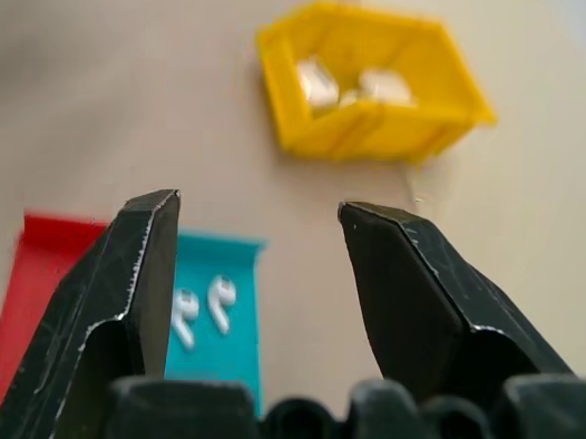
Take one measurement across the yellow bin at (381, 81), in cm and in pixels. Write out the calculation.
Physical span ≈ 18.0 cm
Edges: (266, 77), (476, 86)
Span in pixels = √((476 − 266)² + (86 − 77)²) = 210 px
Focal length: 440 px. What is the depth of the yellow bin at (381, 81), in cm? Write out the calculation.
Depth = focal length × physical span ÷ span in pixels = 440 × 18.0 ÷ 210 = 37.7 cm
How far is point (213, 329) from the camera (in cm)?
26.5
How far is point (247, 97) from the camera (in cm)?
39.0
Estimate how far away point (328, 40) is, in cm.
37.7
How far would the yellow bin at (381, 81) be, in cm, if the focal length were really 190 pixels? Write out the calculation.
Depth = focal length × physical span ÷ span in pixels = 190 × 18.0 ÷ 210 = 16.3 cm
